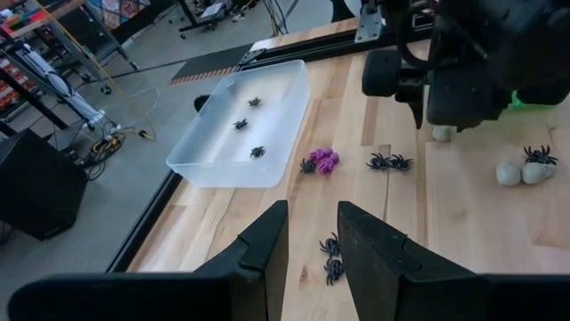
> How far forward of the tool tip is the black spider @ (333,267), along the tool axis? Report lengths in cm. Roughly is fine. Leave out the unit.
16
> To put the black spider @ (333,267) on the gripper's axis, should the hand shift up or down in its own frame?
down
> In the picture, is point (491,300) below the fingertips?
yes
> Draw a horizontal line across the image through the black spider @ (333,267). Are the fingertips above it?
yes
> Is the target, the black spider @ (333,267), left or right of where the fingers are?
right
